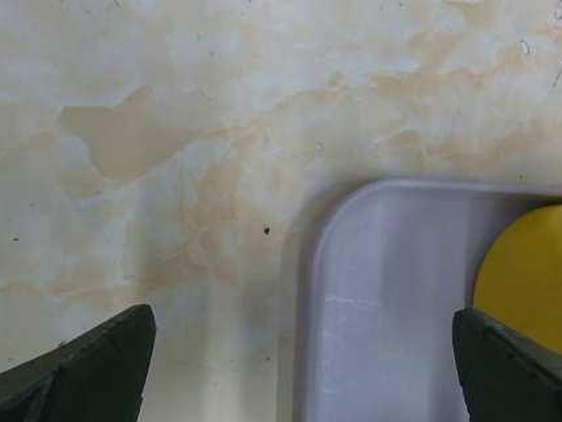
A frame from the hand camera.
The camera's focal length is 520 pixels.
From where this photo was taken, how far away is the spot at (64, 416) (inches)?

3.7 in

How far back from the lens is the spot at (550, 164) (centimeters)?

22.2 cm

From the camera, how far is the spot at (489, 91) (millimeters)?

214 mm

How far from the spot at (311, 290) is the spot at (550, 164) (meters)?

0.121 m

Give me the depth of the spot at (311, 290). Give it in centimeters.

19.0 cm

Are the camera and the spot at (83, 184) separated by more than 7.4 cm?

yes

